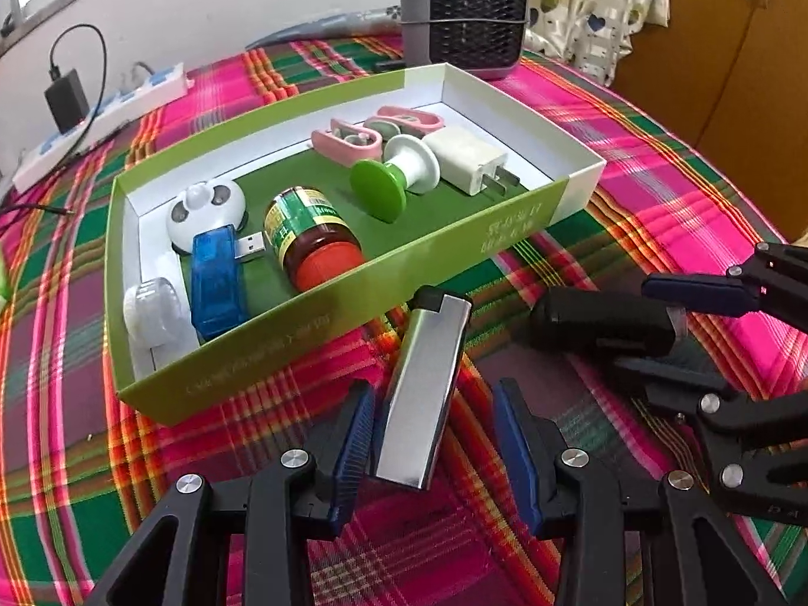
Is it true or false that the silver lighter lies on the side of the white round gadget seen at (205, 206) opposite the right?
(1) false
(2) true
(1) false
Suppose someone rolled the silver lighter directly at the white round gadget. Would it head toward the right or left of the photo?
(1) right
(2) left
(2) left
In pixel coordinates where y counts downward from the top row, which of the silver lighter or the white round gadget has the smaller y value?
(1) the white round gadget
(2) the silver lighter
(1) the white round gadget
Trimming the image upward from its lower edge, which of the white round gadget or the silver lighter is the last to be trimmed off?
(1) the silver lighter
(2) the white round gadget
(2) the white round gadget
